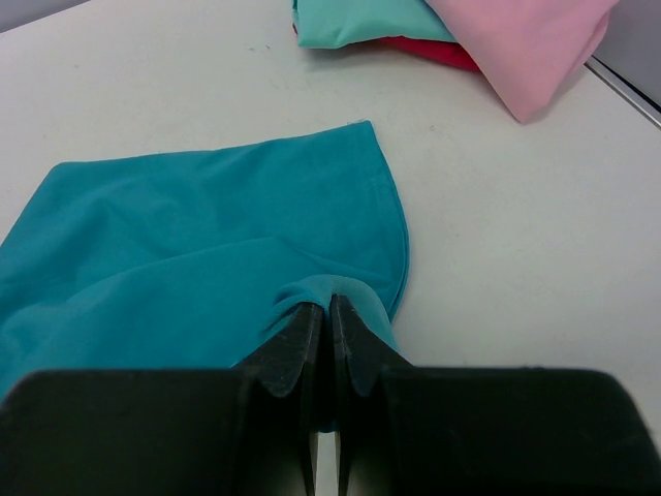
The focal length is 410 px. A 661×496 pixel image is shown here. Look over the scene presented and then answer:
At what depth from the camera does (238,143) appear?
1.208 ft

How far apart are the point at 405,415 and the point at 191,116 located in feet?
1.311

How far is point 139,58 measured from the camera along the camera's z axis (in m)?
0.412

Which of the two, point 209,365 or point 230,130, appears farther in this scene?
point 230,130

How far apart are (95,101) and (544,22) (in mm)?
414

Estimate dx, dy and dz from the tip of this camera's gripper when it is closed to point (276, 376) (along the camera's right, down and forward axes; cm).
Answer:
(-0.7, 0.5, -7.4)

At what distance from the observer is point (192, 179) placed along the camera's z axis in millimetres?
350

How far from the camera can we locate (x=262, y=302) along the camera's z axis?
11.65 inches

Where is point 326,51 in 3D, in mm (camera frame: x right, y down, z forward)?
(-2, -199, 412)

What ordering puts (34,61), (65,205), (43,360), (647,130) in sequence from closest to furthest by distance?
(43,360) < (65,205) < (647,130) < (34,61)

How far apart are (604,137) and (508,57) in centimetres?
11.9

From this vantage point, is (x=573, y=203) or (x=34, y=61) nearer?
(x=573, y=203)

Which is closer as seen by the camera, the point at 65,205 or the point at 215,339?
the point at 215,339

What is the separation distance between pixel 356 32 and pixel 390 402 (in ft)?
1.287

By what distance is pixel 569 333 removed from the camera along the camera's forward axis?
29.6 centimetres

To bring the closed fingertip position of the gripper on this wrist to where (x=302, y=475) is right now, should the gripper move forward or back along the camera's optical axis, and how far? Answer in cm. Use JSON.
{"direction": "back", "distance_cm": 7.1}

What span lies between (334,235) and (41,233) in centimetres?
22.6

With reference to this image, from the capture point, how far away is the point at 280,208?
0.338 metres

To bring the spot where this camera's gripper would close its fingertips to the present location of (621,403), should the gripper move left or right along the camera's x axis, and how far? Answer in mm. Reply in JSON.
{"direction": "right", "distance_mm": 26}

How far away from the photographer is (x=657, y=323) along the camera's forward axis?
29.8 cm

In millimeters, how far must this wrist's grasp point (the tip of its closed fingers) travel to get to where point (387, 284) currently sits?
168

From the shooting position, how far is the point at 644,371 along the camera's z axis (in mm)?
285

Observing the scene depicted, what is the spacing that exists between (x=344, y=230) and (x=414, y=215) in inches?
2.37

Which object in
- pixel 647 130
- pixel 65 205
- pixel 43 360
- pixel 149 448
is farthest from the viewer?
pixel 647 130

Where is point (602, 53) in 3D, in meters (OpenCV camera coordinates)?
(0.294, -0.207, 0.431)

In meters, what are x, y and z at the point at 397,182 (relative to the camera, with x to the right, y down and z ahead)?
(0.059, -0.055, 0.349)

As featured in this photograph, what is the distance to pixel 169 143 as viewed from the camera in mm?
369
